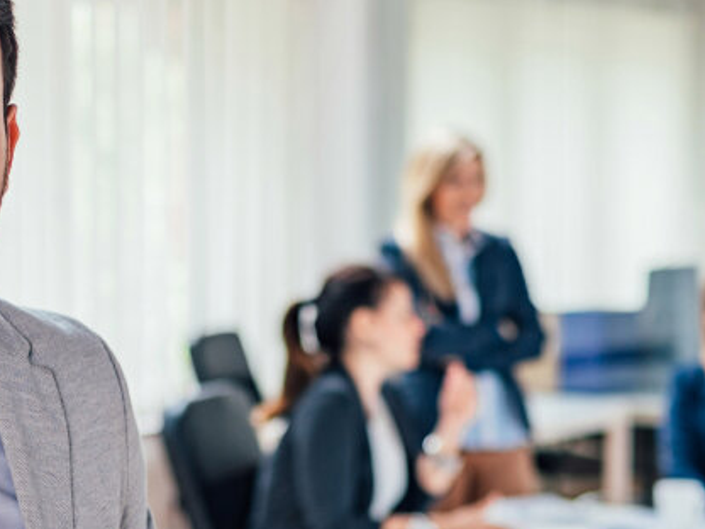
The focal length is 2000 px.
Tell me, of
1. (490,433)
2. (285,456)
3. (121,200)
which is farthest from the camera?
(121,200)

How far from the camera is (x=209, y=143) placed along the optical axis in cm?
671

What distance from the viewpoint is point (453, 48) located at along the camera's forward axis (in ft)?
22.6

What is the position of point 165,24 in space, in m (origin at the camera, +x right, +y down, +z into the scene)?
(-0.61, -0.78, 6.51)

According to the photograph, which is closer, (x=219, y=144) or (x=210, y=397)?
(x=210, y=397)

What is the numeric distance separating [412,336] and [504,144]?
9.46ft

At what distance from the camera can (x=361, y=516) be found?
12.7 feet

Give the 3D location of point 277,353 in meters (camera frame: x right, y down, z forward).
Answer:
(-0.26, 0.31, 7.01)

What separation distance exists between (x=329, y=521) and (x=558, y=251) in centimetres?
309

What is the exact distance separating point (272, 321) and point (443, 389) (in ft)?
7.80

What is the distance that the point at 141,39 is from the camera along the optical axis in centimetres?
643

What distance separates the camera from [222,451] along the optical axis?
4.27m

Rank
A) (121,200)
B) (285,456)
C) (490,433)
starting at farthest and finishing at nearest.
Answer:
(121,200), (490,433), (285,456)

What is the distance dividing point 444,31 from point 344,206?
705 mm

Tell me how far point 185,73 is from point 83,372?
501 centimetres

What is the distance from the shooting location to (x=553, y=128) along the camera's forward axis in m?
6.77

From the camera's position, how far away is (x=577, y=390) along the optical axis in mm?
6696

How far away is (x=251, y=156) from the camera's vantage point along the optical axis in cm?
689

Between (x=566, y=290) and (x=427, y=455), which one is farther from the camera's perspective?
(x=566, y=290)

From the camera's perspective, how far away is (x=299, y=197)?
711 centimetres

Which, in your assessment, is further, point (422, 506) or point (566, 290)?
point (566, 290)

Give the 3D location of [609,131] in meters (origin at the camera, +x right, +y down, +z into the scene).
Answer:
(0.86, -0.44, 6.65)

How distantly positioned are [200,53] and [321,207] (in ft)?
2.59
